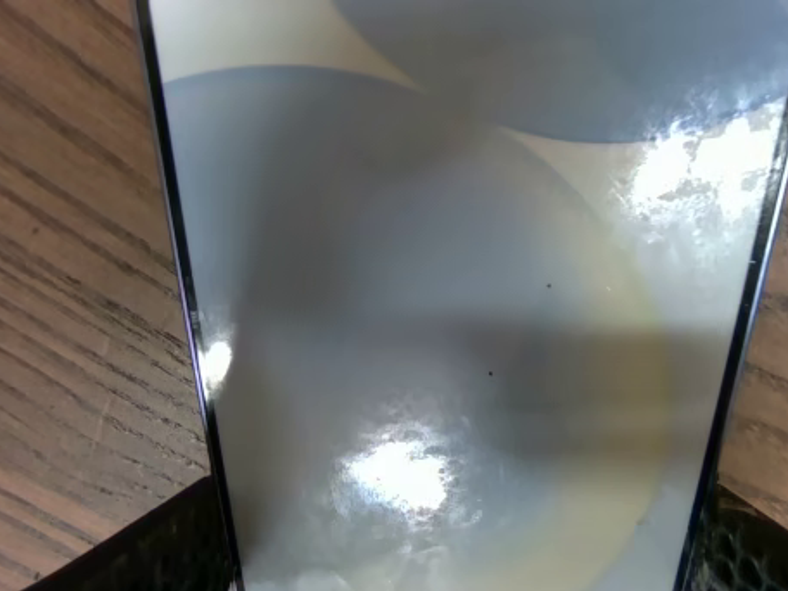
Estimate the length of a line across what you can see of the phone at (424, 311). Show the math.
Actual span ≈ 7.9 cm
Opposite edges: (185, 311), (754, 311)
Apparent span = 754 - 185 = 569 px
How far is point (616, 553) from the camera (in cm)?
9.0
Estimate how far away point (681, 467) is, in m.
0.084
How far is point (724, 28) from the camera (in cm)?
6.3
